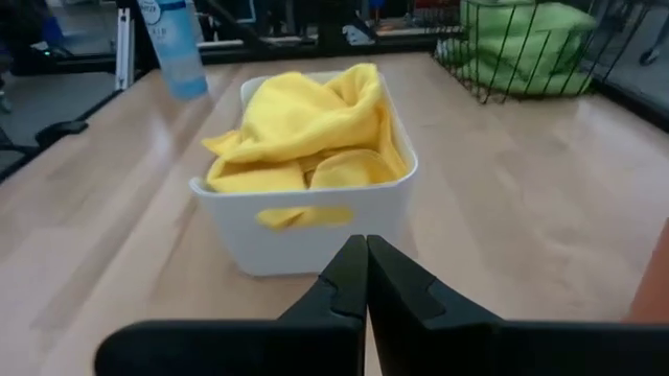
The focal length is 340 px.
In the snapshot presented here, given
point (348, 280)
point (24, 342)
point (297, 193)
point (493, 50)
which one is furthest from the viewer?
point (493, 50)

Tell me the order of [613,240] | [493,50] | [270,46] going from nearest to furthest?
1. [613,240]
2. [493,50]
3. [270,46]

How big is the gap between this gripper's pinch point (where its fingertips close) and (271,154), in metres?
0.132

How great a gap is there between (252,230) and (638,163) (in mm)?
365

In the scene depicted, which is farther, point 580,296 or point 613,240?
point 613,240

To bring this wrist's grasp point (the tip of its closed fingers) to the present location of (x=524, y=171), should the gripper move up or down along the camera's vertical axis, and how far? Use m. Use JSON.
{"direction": "up", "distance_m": 0.036}

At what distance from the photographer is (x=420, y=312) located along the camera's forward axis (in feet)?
0.201

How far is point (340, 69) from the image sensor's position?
593 mm

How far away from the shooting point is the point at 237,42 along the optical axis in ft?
2.260

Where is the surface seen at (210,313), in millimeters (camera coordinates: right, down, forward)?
(-81, 80, 218)

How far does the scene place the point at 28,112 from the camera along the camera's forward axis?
1.693 ft

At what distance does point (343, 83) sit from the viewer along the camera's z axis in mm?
314

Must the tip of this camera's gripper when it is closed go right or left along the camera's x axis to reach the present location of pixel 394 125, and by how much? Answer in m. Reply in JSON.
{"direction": "right", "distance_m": 0.033}

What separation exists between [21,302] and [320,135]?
9.30 inches

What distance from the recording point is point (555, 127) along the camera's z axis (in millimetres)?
387

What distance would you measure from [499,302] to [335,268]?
17.7cm

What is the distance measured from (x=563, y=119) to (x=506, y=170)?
14.5 centimetres

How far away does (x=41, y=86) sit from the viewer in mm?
610

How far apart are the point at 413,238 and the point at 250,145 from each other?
13.9 cm

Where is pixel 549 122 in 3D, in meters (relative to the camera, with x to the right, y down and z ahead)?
(0.252, -0.080, 0.399)

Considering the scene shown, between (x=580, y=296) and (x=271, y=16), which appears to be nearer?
(x=580, y=296)

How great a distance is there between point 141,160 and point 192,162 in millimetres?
62

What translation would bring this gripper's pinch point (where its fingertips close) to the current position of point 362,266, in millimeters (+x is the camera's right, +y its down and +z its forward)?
(-4, 0, -28)

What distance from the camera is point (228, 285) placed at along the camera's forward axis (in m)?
0.235

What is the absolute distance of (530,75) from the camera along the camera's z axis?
1.438 ft

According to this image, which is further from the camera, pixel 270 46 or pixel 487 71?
pixel 270 46

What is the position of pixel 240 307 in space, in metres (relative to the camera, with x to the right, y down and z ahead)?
(-0.062, 0.076, 0.220)
